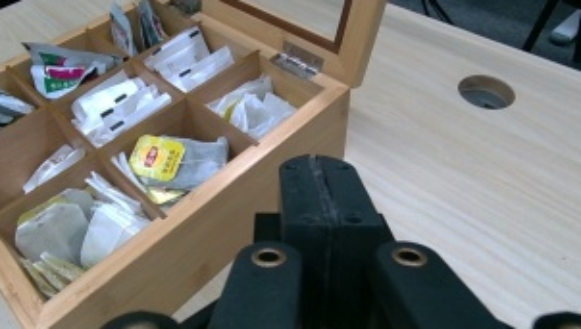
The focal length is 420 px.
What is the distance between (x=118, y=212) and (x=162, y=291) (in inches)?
2.06

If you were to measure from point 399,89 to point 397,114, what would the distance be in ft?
0.117

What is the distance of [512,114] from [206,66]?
267mm

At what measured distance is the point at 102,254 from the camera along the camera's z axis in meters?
0.233

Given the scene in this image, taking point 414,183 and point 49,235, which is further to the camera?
point 414,183

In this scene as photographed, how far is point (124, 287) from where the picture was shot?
8.24 inches

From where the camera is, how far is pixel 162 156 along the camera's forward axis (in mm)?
265

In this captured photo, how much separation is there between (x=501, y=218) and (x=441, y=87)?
0.488ft

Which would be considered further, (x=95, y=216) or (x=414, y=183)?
(x=414, y=183)

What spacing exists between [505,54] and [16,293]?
0.456 m

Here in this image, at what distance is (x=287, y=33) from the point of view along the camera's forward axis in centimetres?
31.0

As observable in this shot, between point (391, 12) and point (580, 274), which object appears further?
point (391, 12)

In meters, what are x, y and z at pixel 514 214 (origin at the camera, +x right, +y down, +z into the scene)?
(0.160, 0.036, 0.304)

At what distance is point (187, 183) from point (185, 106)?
0.194ft

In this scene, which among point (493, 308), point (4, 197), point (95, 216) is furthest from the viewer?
point (4, 197)

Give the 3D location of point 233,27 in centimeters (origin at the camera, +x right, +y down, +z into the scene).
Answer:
(-4.7, -11.2, 34.1)

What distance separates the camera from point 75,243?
25.3 centimetres

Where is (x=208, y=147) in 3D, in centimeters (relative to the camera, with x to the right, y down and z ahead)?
(-5.2, -1.1, 26.6)

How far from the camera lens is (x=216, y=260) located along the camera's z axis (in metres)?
0.269

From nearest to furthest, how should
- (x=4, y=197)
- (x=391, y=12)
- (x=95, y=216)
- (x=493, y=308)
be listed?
(x=95, y=216)
(x=493, y=308)
(x=4, y=197)
(x=391, y=12)

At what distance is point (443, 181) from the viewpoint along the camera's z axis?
32.5 centimetres

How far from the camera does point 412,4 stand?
1.689 meters

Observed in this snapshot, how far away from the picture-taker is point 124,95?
30.7cm
